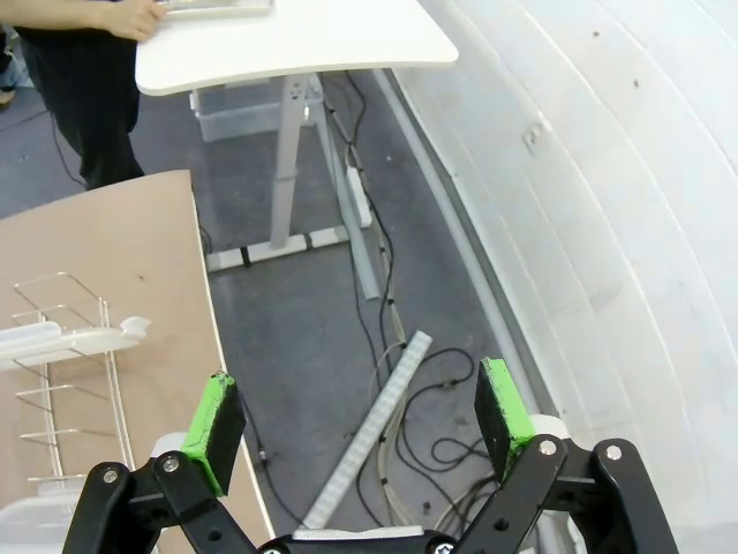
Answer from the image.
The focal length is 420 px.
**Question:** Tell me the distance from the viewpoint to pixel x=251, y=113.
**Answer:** 1.55 m.

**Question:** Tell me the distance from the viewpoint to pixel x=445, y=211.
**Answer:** 1.66 m.

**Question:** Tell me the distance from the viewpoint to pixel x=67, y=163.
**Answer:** 1.39 m.

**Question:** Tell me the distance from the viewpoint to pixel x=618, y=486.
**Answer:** 0.07 m.

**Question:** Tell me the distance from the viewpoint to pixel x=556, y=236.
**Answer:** 1.20 m.

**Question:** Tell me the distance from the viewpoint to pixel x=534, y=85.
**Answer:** 1.11 m.

